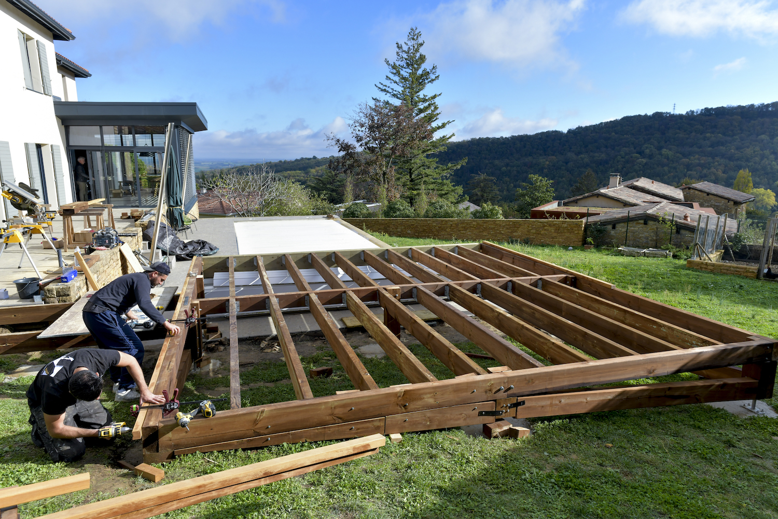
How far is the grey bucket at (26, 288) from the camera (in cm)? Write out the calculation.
Edge pixels: (13, 282), (39, 282)
Real size ≈ 33.2 cm
Size in pixels = 39 - 13 = 26 px
Focal length ≈ 450 px
Depth = focal length × real size / size in pixels = 450 × 33.2 / 26 = 574.6 cm
